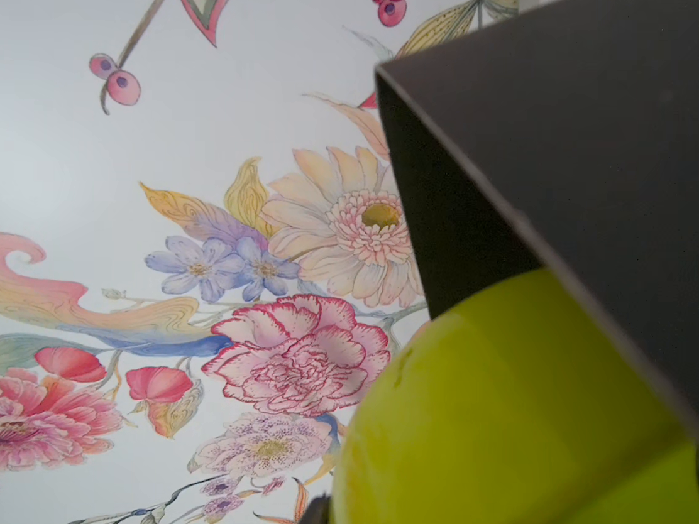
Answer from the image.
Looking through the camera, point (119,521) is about 41.3 cm away.
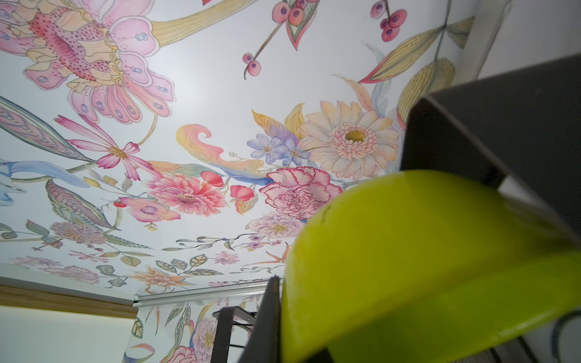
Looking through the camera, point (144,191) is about 32.1 cm away.
